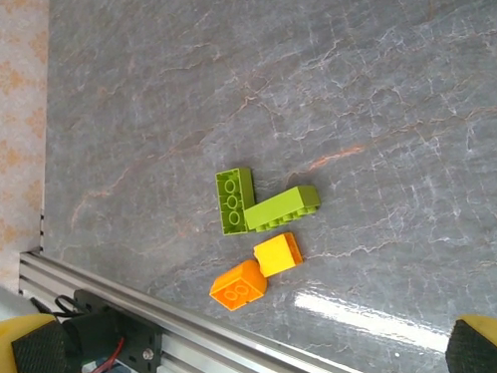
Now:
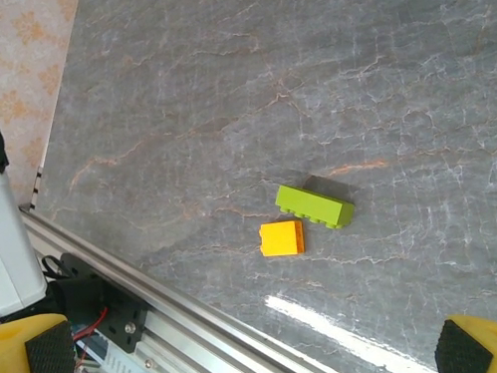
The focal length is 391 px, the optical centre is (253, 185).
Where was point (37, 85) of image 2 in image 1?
[25, 130]
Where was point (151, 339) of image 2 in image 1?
[171, 362]
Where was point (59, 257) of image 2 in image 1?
[72, 295]
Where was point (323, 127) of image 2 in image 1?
[295, 122]
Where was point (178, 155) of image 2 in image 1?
[164, 175]
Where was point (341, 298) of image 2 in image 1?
[342, 293]
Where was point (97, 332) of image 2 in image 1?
[119, 363]
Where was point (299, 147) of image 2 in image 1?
[275, 146]
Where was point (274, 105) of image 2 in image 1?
[244, 109]
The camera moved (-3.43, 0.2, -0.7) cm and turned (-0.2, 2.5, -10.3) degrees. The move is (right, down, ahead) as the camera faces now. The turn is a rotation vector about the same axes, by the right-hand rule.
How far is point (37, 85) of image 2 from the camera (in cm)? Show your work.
Same point in image 1: (25, 130)
Lens distortion: small
Without the rotation = (25, 130) rotated by (0.2, -2.5, 10.3) degrees = (16, 85)
Disparity in x = 16 - 37 = -21 px
Pixels from centre = 16 - 253 = -237 px
Depth = (focal length * move right - pixels from centre * move ahead) / disparity = (391 * (-3.43) - (-237) * (-0.7)) / (-21) = (-1341.13 - 165.9) / (-21) = -1507.03 / (-21) = 71.8 cm
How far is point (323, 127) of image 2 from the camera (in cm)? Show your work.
Same point in image 1: (295, 122)
Lens distortion: small
Without the rotation = (295, 122) rotated by (0.2, -2.5, 10.3) degrees = (289, 128)
Disparity in x = 289 - 323 = -34 px
Pixels from centre = 289 - 253 = 36 px
Depth = (focal length * move right - pixels from centre * move ahead) / disparity = (391 * (-3.43) - 36 * (-0.7)) / (-34) = (-1341.13 - (-25.2)) / (-34) = -1315.93 / (-34) = 38.7 cm
